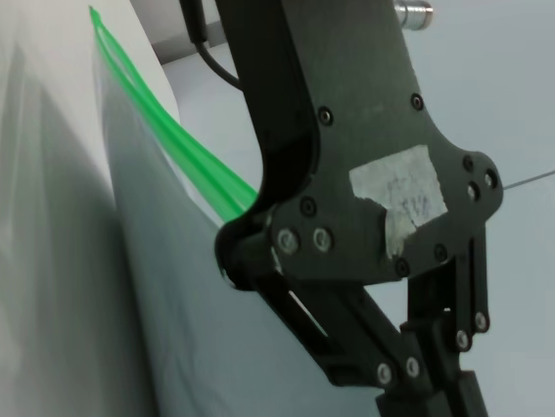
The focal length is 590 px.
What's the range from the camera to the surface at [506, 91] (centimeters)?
It's 60 centimeters away.
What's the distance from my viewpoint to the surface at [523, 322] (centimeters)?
Depth: 47 centimeters.
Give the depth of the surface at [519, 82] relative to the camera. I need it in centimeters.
60 centimeters or so.
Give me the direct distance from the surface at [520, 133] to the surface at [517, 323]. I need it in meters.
Approximately 0.19 meters.
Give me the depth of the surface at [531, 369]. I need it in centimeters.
45 centimeters, roughly.
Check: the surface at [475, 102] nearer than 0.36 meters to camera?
No
